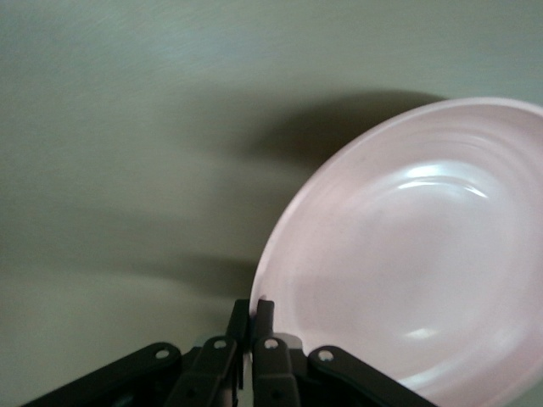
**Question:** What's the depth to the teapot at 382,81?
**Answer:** No teapot in view

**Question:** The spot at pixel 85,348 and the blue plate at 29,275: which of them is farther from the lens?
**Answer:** Not found

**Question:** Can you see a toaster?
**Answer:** Nope

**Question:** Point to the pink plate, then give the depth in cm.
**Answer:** 416,253, 17.9cm

